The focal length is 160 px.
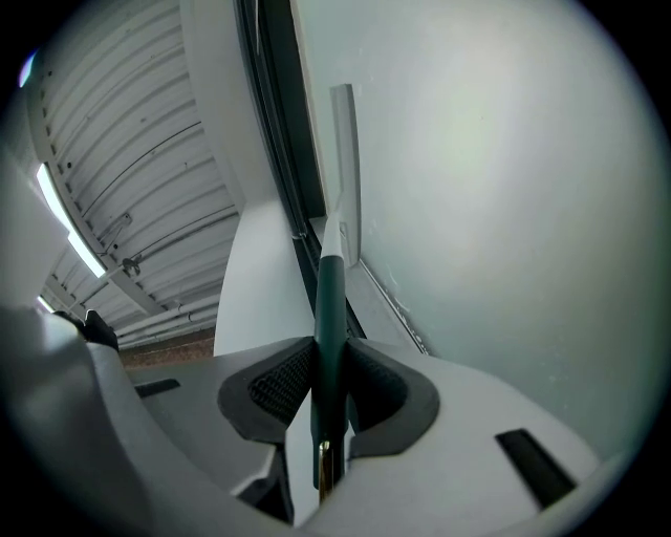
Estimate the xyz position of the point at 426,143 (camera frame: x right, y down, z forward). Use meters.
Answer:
(0.069, -0.089, 0.090)

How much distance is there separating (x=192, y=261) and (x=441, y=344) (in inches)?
78.05

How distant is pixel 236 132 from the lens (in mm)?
690

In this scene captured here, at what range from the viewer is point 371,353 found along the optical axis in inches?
3.08

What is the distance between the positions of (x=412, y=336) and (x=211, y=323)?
80.31 inches

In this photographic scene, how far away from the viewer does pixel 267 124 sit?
0.218 meters

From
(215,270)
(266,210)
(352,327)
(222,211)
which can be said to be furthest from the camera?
(215,270)

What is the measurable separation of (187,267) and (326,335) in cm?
199.4

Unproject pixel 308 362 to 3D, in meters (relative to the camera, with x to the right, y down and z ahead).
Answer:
(-0.015, 0.063, 0.091)

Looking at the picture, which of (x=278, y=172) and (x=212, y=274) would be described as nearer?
(x=278, y=172)

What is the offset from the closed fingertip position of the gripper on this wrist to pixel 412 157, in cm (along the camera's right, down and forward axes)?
(7.4, -14.1, 0.3)

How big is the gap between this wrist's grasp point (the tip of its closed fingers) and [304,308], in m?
0.244

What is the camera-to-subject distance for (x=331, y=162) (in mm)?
260

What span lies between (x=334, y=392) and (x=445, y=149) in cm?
17.4

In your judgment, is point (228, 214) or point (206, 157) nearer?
point (206, 157)

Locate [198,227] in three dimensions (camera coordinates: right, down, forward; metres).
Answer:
(-1.214, -0.329, 1.173)

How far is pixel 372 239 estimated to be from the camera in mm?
224

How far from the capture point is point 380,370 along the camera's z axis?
0.068m

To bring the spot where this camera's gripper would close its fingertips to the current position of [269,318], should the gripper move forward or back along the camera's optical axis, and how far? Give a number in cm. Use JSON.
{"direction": "forward", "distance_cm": 22.2}

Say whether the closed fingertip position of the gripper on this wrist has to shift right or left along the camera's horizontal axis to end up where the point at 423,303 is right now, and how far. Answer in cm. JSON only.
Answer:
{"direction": "right", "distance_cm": 10.8}

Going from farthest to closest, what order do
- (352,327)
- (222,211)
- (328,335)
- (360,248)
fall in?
(222,211) > (360,248) > (352,327) > (328,335)

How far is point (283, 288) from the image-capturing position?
1.265ft

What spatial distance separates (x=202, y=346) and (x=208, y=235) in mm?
1243

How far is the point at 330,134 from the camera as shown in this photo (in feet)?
0.709

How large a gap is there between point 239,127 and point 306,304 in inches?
41.78

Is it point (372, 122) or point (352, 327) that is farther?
point (352, 327)

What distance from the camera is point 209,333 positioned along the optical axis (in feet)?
4.887
